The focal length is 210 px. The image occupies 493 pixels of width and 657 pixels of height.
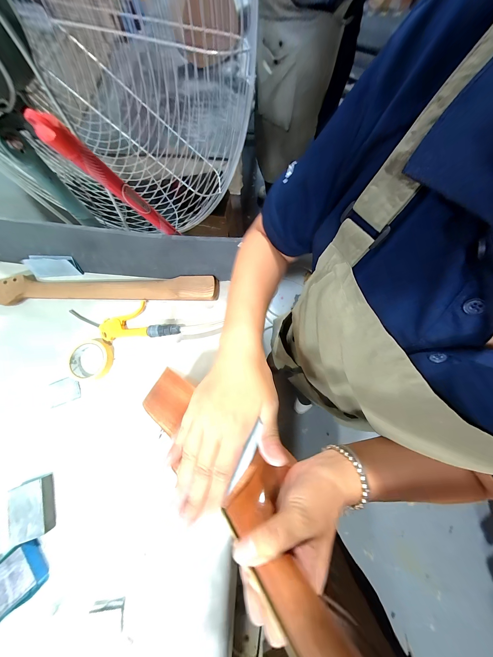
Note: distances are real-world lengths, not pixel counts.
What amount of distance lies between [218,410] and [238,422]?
0.069 feet

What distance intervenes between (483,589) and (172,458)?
5.744 feet

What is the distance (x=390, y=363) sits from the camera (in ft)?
0.56

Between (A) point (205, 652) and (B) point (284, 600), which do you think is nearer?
(B) point (284, 600)

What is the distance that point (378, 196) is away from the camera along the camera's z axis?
152 mm

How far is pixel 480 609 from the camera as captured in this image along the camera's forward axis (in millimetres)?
957

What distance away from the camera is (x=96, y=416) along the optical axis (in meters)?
0.49

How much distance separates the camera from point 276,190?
267 mm

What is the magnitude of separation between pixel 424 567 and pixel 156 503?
59.20 inches

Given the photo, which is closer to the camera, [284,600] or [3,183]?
[284,600]

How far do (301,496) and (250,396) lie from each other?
91mm

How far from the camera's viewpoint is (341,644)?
11.4 centimetres

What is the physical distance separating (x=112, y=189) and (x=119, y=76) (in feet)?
0.86

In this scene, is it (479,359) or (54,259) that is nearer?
(479,359)

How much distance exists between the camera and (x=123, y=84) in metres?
0.38

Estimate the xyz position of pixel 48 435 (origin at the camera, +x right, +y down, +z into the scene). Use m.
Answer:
(-0.438, 0.236, 0.474)

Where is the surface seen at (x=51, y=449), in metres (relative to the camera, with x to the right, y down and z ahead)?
(-0.424, 0.262, 0.466)

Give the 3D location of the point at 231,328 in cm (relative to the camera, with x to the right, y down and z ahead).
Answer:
(-1.6, 0.0, 23.3)

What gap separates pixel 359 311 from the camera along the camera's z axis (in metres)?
0.17

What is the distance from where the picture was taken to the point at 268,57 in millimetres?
606

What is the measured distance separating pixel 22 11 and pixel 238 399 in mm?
546

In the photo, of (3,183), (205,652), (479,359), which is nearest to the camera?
(479,359)

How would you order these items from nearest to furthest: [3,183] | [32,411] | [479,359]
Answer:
[479,359], [32,411], [3,183]
